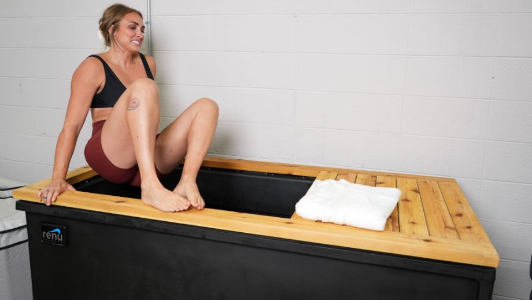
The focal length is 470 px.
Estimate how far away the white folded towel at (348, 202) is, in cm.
164.4
